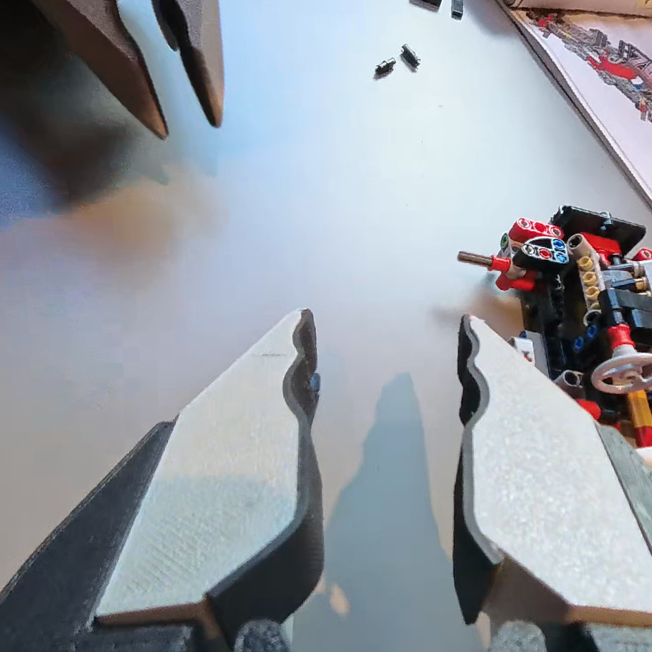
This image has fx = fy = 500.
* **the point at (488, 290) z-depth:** 228 mm
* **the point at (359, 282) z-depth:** 218 mm
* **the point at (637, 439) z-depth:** 160 mm
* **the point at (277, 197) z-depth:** 239 mm
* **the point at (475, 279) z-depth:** 231 mm
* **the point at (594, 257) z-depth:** 198 mm
